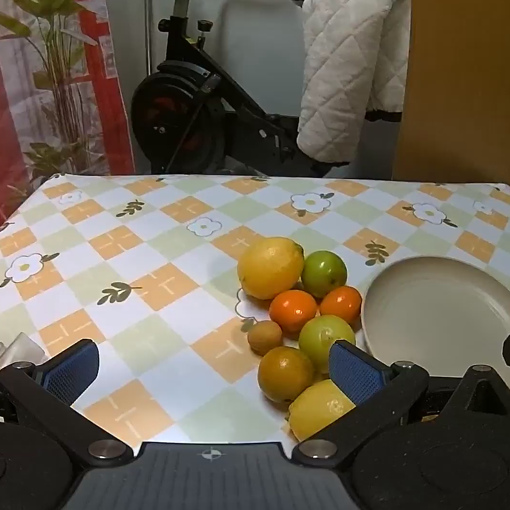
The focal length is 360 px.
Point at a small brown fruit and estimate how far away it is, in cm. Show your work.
Position in the image: (265, 338)
Edge pixels: (249, 345), (280, 328)
Apparent size = √((280 - 249)² + (345 - 328)²) = 35 px
Actual size ≈ 3.0 cm
Distance from the camera = focal length × actual size / apparent size = 360 × 3.0 / 35 = 30.9 cm
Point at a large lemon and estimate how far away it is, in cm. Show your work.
Position in the image: (271, 268)
Edge pixels: (240, 282), (302, 249)
Apparent size = √((302 - 240)² + (282 - 249)²) = 70 px
Actual size ≈ 6.6 cm
Distance from the camera = focal length × actual size / apparent size = 360 × 6.6 / 70 = 33.9 cm
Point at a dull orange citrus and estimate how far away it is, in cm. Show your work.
Position in the image: (284, 373)
Edge pixels: (262, 392), (305, 354)
Apparent size = √((305 - 262)² + (392 - 354)²) = 57 px
Actual size ≈ 4.2 cm
Distance from the camera = focal length × actual size / apparent size = 360 × 4.2 / 57 = 26.5 cm
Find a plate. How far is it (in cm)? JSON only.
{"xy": [446, 318], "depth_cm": 30.0}
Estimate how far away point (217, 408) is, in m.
0.265
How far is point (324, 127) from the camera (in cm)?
81.8
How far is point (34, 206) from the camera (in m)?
0.541
